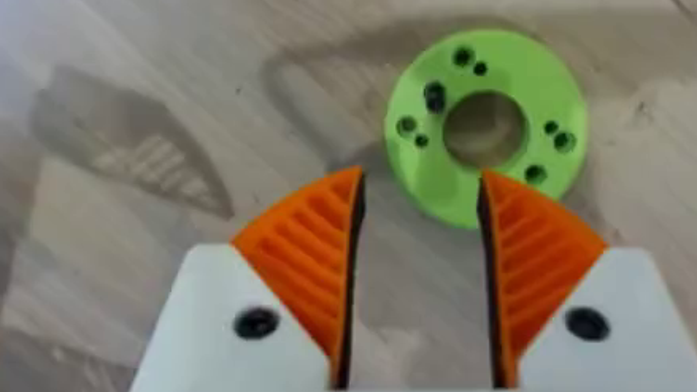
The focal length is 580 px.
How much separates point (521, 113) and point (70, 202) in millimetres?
226

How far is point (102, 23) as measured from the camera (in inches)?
11.09

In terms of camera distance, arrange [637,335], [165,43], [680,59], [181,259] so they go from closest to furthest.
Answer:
[637,335], [680,59], [165,43], [181,259]

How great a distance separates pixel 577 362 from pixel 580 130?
158 mm

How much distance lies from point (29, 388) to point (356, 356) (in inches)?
7.05

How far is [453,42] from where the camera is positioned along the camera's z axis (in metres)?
0.242

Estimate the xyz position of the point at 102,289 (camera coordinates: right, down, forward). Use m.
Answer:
(-0.126, 0.048, 0.315)

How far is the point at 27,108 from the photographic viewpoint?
0.297 m

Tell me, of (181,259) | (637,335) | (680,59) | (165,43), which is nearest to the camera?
(637,335)

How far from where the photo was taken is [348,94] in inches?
10.75

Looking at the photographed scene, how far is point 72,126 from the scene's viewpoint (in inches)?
11.66

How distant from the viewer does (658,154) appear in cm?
25.9

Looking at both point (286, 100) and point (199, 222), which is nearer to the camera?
point (286, 100)

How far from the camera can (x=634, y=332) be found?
0.111m

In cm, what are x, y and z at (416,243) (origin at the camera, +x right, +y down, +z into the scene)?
(3.4, 2.3, 28.5)

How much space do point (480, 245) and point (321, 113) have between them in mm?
100

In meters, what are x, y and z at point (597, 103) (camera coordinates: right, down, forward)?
(0.115, -0.043, 0.258)

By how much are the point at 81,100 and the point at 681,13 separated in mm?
283

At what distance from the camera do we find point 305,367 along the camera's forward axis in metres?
0.113

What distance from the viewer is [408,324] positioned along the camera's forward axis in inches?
11.65

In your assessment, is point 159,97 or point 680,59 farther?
point 159,97

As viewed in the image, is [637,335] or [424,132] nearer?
[637,335]

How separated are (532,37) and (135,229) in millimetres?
215
